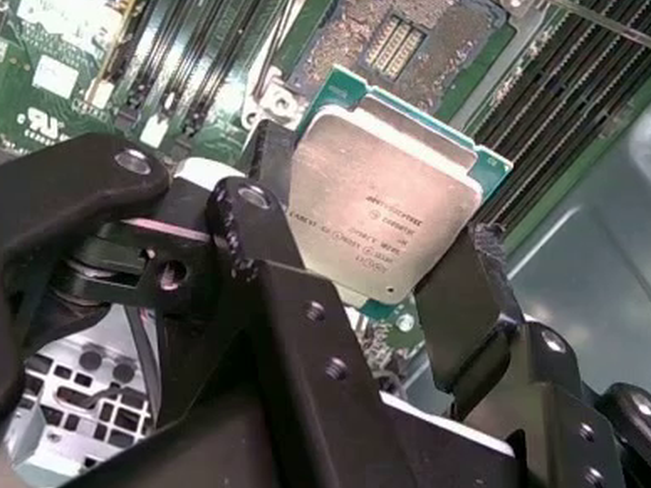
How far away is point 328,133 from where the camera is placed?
0.137 m

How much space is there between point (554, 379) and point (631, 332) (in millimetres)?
108

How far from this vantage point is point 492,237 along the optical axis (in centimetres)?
15.3

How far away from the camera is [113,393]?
311mm

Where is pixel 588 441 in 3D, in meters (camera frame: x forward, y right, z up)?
(0.094, 0.037, -0.028)

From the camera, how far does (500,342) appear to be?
125mm

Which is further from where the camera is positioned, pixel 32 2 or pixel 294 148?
pixel 32 2

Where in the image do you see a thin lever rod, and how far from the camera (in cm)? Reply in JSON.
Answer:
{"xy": [609, 22], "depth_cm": 21.3}

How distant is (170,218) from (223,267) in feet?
0.044

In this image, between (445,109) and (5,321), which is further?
(445,109)

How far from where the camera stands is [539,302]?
0.249 m

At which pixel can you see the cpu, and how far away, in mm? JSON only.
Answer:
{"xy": [385, 188], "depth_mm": 144}

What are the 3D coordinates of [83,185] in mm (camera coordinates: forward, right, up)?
(93, -34, 8)

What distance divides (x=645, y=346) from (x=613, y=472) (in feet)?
0.391

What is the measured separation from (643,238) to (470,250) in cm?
10.0

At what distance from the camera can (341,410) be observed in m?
0.073

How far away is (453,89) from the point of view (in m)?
0.231

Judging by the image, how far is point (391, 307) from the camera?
165 mm

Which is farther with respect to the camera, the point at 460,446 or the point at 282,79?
the point at 282,79
